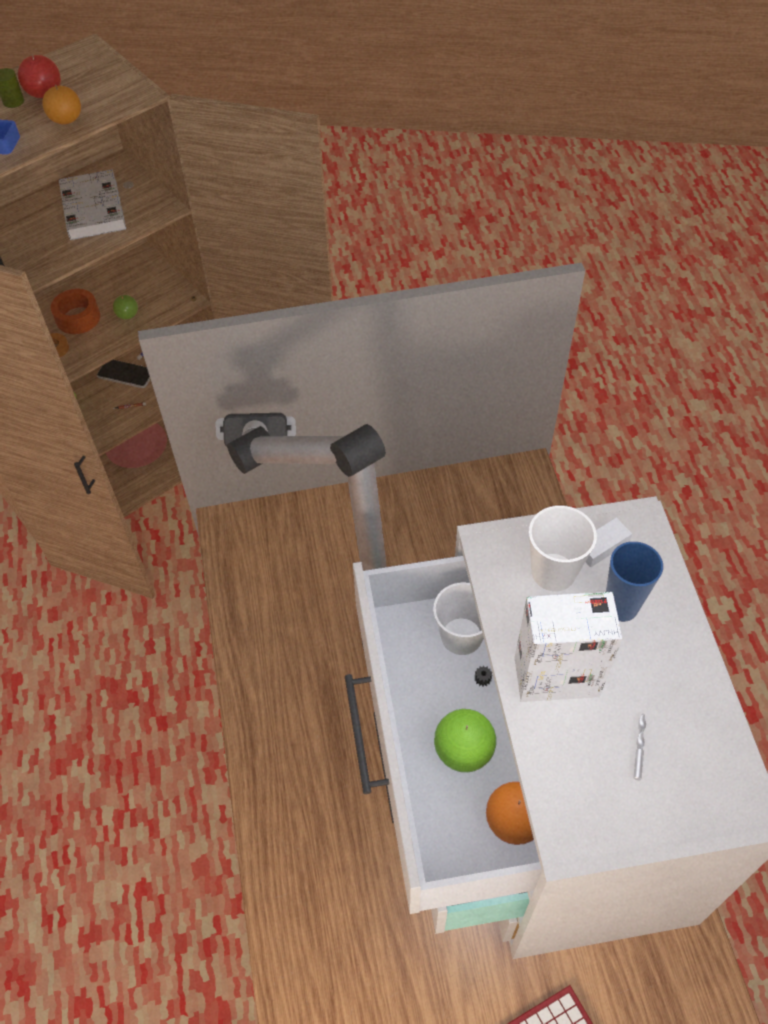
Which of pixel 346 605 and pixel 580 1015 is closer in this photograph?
pixel 580 1015

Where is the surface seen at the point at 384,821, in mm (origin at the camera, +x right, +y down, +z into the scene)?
(1, 500, 1650)

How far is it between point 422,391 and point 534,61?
2319 millimetres

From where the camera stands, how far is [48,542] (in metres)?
2.715

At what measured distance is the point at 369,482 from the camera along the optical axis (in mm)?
1445

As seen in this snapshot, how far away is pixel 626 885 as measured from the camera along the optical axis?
1.251 m

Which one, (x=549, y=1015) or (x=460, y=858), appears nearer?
(x=460, y=858)

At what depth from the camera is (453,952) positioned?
153.6 centimetres

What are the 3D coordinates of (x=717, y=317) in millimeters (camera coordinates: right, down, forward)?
(1091, -636, 3340)

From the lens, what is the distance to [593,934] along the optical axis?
58.11 inches

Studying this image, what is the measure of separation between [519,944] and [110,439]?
1759mm

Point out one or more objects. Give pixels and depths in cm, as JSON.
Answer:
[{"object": "cup", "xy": [561, 543], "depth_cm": 139.3}]

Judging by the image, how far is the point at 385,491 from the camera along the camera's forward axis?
2.019 m

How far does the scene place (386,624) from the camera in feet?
4.965

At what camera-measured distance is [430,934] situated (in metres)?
1.551

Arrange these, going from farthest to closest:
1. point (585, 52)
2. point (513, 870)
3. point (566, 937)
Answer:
1. point (585, 52)
2. point (566, 937)
3. point (513, 870)

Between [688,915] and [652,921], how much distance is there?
55mm

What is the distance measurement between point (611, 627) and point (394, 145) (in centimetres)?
311.3
